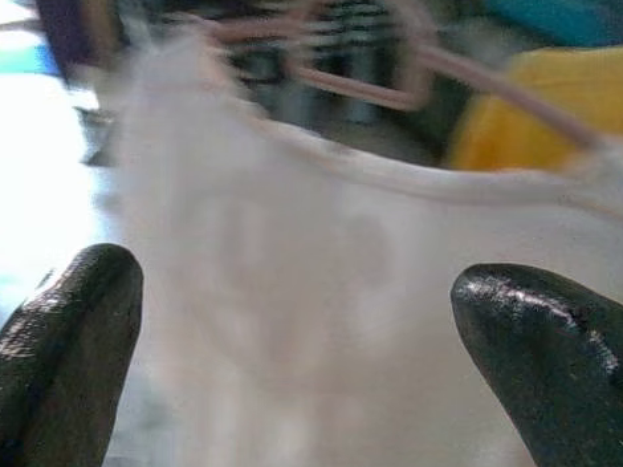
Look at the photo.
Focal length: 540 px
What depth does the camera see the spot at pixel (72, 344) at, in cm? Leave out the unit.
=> 6.8
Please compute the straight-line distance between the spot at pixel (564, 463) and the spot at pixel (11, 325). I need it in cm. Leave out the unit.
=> 8.0
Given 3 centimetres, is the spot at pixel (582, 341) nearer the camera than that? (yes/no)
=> No
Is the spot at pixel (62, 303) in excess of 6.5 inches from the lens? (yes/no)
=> No
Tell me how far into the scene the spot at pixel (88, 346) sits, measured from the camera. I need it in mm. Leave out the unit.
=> 73
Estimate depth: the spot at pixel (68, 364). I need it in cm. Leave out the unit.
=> 6.6
